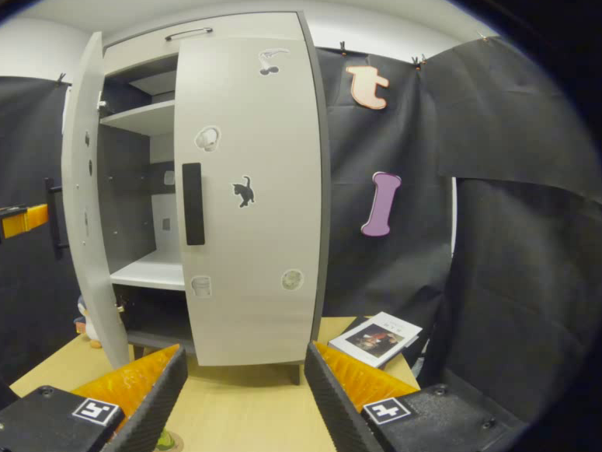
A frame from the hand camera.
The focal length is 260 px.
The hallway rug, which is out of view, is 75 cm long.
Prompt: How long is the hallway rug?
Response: 75 cm

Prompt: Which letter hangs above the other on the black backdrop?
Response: The letter t hangs above the purple letter that looks like an I.

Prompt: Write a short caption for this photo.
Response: Robot gripper facing a partly open cabinet

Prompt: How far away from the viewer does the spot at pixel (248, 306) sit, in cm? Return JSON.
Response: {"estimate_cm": 45.9}

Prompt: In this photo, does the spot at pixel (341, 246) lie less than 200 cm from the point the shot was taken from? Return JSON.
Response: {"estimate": true}

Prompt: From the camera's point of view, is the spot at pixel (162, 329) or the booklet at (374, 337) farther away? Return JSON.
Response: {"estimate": "booklet at (374, 337)"}

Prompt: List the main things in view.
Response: Cabinet, stickers, two letters, book, gripper fingers, black sheeting

